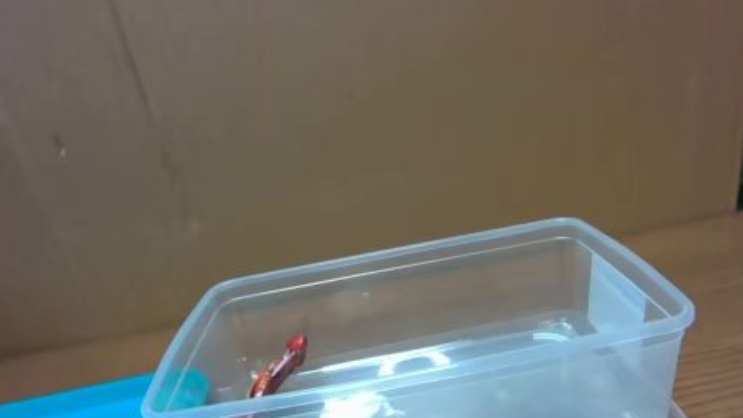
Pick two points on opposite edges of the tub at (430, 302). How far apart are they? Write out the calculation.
True size ≈ 30.9 cm
Edges: (145, 395), (693, 319)
Size in the image = √((693 − 145)² + (395 − 319)²) = 553 px
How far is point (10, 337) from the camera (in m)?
0.62
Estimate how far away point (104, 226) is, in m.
0.57
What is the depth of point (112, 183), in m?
0.56
